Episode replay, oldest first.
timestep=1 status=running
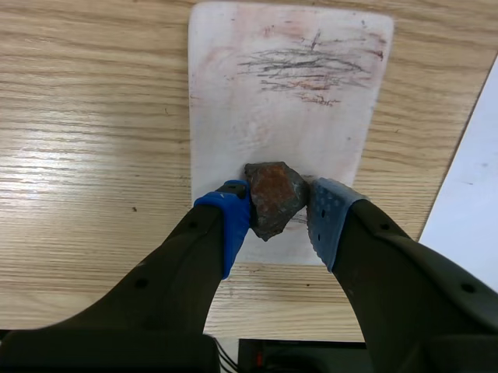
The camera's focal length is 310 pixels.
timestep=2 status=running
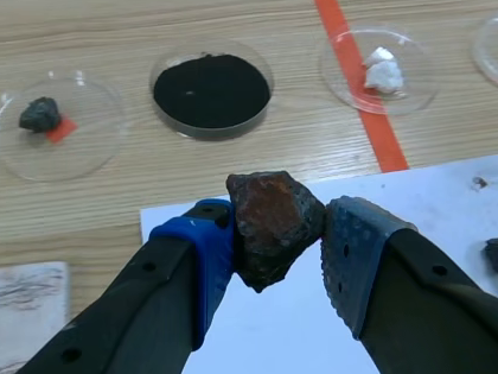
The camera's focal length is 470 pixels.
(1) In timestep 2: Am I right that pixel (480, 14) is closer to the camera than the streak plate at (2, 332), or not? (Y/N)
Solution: N
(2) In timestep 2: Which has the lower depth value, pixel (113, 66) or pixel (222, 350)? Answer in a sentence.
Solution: Pixel (222, 350) is in front.
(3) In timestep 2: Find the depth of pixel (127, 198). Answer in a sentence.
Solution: It's 29.5 cm away.
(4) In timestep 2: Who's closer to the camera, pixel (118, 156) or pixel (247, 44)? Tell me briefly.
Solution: Going with pixel (118, 156).
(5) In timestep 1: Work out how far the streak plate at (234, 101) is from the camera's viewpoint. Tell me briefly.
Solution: 10.2 cm.
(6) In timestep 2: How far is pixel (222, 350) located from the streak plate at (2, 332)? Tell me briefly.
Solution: ~11.5 cm
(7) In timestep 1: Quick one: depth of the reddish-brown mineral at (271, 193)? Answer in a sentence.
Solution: Its depth is about 12.6 cm.
